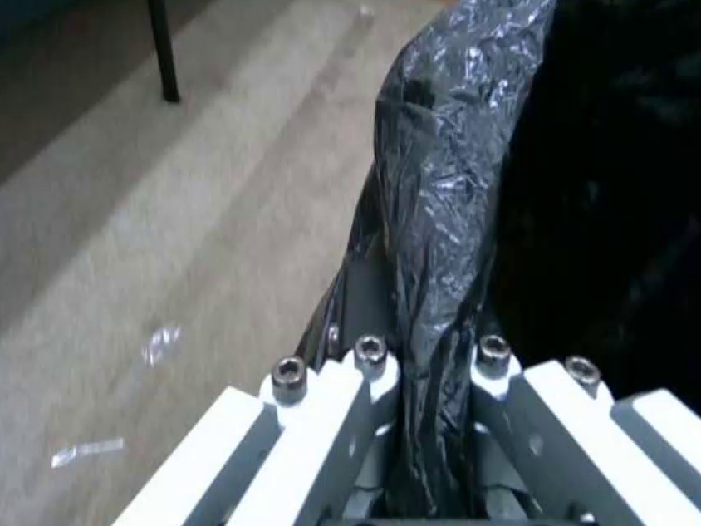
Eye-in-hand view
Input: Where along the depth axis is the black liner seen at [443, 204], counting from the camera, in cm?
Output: approx. 10.6 cm
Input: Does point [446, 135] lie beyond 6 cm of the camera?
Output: yes
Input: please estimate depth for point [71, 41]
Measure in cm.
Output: approx. 78.3 cm
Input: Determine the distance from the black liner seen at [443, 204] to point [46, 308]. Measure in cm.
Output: approx. 53.5 cm
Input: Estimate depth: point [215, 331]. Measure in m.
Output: approx. 0.496 m
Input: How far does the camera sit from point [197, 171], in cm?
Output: approx. 64.2 cm
